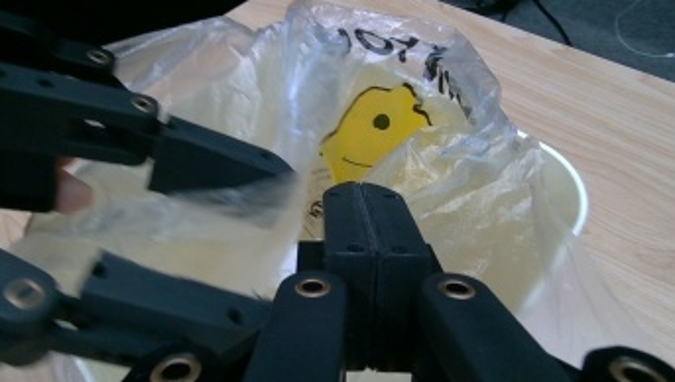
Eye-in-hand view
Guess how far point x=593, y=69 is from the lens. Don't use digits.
Thirty-eight centimetres

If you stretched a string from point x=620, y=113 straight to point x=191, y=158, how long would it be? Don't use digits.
Thirty-six centimetres

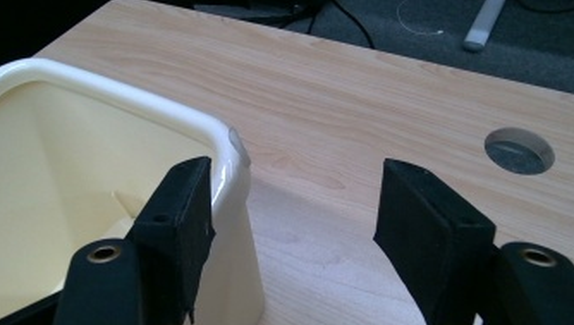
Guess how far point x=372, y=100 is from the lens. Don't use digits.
Thirty-six centimetres

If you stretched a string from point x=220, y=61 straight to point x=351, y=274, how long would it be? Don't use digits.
Twenty-eight centimetres

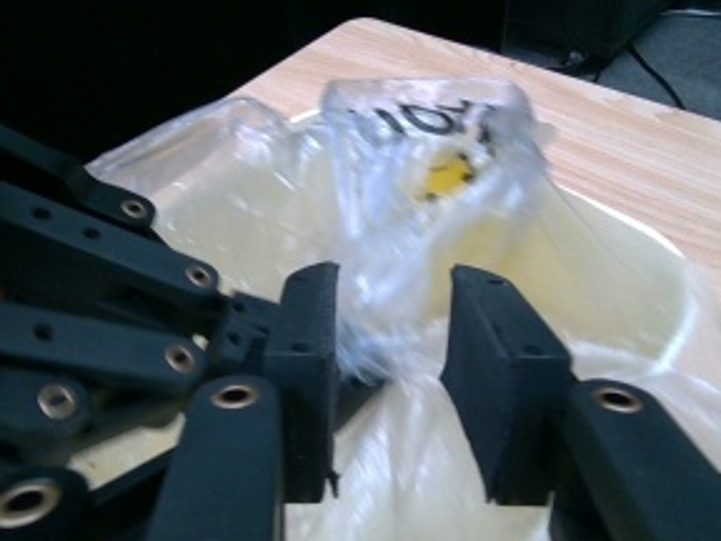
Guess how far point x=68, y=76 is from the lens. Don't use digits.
Eighty-one centimetres

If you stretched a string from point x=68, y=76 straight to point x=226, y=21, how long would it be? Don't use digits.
Thirty-one centimetres

